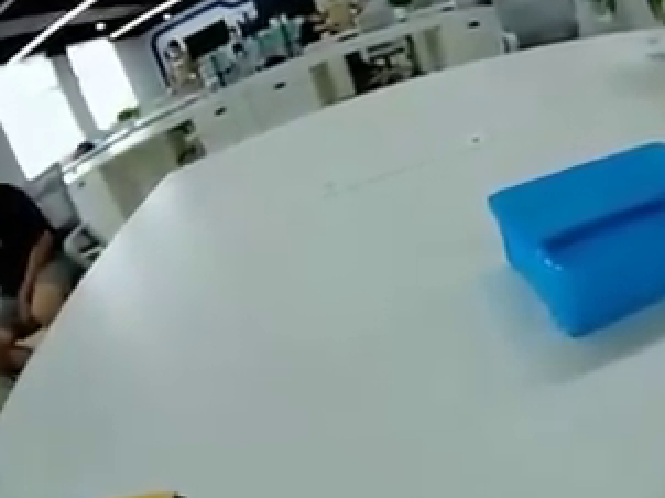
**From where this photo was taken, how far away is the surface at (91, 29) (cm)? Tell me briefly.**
Around 491.7 cm.

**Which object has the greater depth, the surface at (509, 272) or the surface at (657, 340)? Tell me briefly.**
The surface at (509, 272), by depth.

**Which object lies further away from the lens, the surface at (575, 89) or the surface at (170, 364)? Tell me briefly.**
The surface at (575, 89) is the more distant one.

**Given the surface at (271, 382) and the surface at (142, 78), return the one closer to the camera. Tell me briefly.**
It looks like the surface at (271, 382) is nearer.

